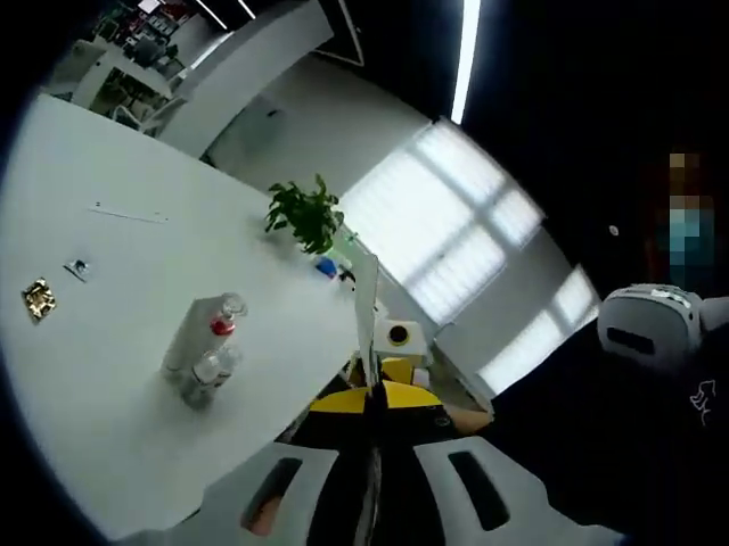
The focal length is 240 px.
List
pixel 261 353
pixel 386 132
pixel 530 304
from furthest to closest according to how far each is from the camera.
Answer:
pixel 386 132
pixel 530 304
pixel 261 353

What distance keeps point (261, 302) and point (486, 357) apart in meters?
2.445

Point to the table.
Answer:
[101,397]

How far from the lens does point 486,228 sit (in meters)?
2.340

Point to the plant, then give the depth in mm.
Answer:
(303, 213), 955 mm

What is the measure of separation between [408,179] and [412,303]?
1.346 m

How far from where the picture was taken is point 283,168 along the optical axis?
265.6 centimetres

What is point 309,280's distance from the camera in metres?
1.073

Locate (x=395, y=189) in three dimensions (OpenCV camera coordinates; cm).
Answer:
(28.8, -91.6, 252.2)

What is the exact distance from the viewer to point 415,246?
2481mm

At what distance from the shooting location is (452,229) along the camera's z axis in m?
2.412

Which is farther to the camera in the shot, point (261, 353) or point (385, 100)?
point (385, 100)

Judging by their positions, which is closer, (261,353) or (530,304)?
(261,353)

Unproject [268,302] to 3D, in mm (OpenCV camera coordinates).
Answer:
(-298, 85, 663)

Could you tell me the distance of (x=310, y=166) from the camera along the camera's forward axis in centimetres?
261.8

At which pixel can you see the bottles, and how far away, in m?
[203,366], 0.229 m

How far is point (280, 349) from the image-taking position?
0.549 metres

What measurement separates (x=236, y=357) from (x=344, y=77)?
3.721 meters

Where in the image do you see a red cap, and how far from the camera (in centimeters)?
(220, 328), 27.4 centimeters

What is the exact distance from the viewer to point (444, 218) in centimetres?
242.7

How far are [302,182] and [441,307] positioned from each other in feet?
6.917

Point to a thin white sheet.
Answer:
[365, 312]
